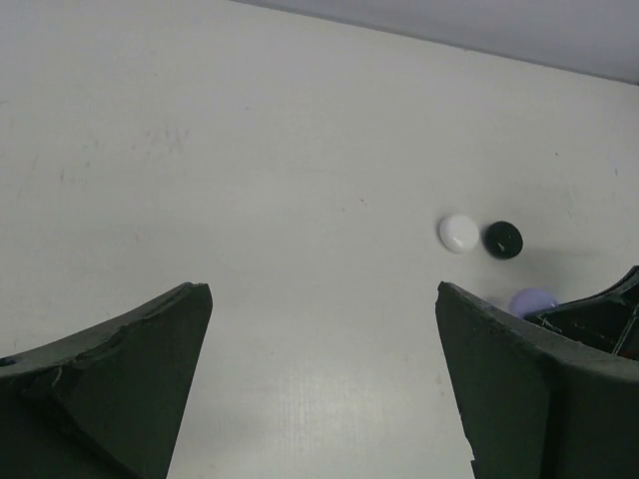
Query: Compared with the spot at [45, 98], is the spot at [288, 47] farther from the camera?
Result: yes
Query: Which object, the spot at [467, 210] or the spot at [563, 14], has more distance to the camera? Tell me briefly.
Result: The more distant is the spot at [563, 14].
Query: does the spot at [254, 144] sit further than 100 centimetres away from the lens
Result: no
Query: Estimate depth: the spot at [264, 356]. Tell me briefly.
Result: That's 37.0 centimetres.
